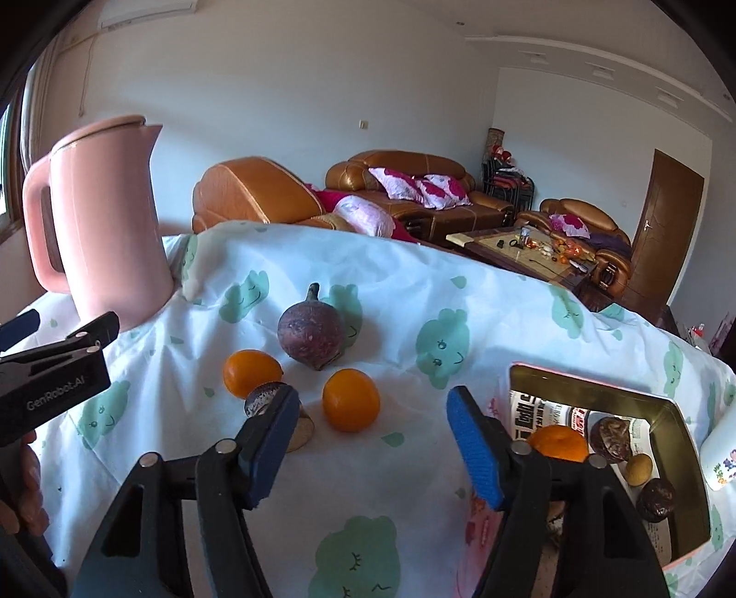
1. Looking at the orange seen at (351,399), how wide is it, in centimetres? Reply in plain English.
The real width of the orange seen at (351,399) is roughly 3.5 centimetres.
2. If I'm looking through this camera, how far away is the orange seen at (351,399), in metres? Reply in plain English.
From the lens, the orange seen at (351,399) is about 0.161 metres away.
